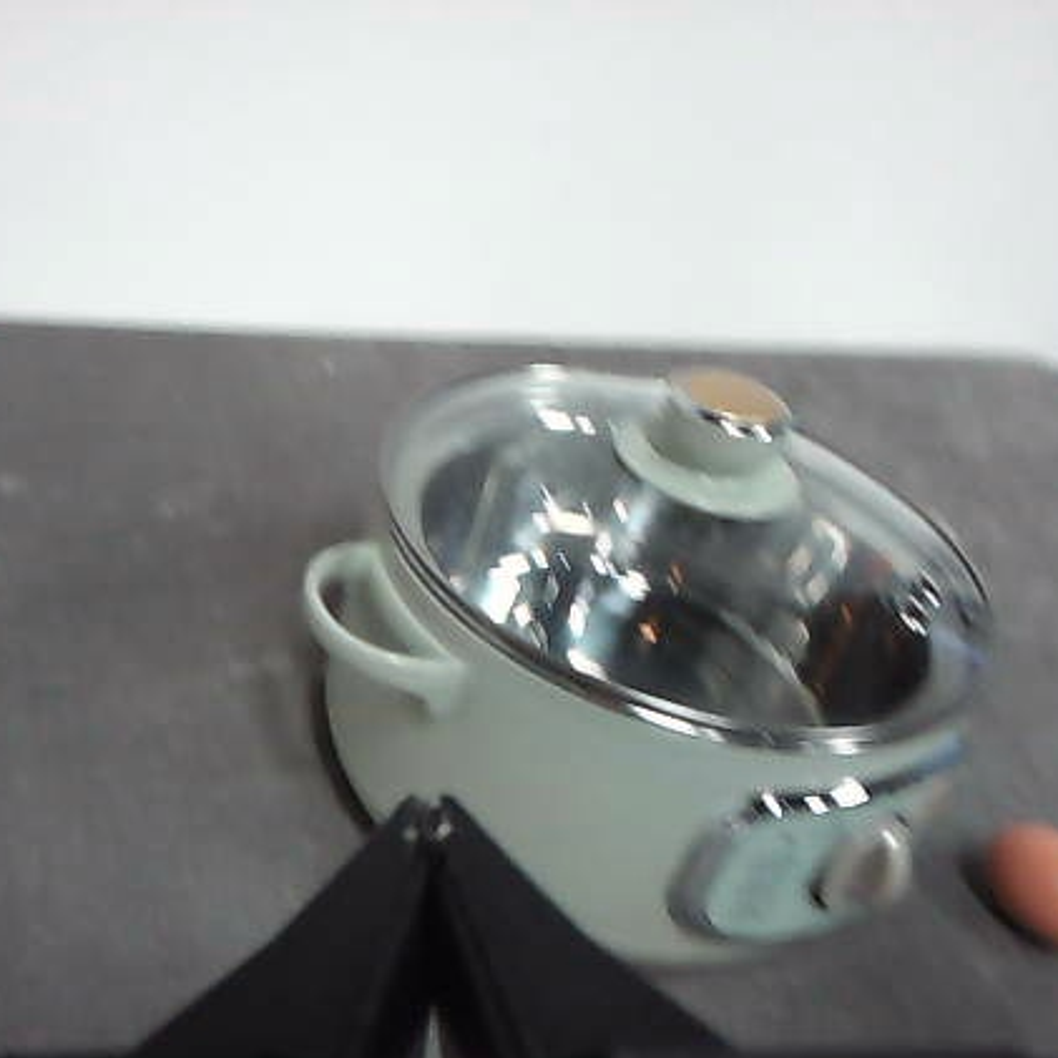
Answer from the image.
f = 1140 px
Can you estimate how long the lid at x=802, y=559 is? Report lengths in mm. Approximately 235 millimetres.
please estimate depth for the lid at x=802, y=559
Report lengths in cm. Approximately 51.3 centimetres.
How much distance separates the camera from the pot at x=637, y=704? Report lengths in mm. Approximately 346 millimetres.
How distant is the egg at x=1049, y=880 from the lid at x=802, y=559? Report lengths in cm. Approximately 16.8 centimetres.
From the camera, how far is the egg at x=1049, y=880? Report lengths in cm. Approximately 48.3 centimetres.
